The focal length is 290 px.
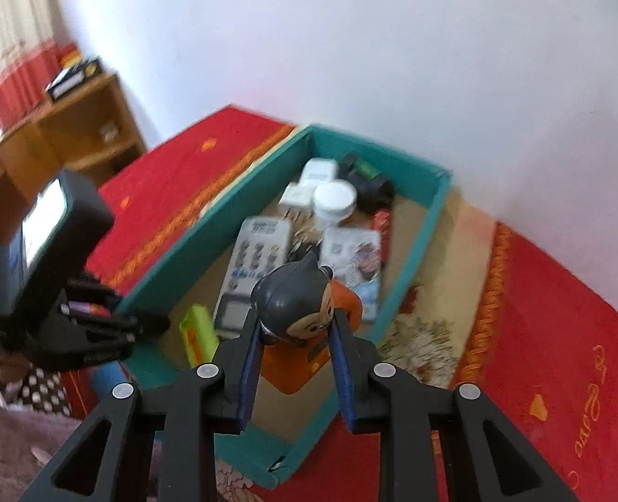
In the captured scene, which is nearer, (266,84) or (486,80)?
(486,80)

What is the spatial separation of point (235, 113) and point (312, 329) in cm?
48.8

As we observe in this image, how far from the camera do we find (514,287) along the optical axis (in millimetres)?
243

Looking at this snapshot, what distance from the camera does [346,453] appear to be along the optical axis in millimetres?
174

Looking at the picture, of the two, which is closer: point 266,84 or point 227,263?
point 227,263

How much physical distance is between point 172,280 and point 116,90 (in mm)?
1187

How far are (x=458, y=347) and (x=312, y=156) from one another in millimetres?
277

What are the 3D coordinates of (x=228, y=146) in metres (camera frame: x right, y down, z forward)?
(-0.124, -0.162, 0.409)

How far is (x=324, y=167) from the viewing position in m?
0.324

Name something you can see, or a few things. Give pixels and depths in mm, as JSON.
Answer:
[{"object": "teal box", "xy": [418, 257], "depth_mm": 213}]

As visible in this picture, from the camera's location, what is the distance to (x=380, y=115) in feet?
1.042

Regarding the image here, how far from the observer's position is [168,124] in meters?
0.769

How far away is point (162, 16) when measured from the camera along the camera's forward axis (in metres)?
0.414

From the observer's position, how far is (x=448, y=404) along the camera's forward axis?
2.68 inches

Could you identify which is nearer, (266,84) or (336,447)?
(336,447)

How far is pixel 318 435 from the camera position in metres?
0.144

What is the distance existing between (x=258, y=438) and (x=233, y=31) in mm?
536

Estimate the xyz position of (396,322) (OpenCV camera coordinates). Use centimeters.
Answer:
(7.7, 6.2, 23.5)
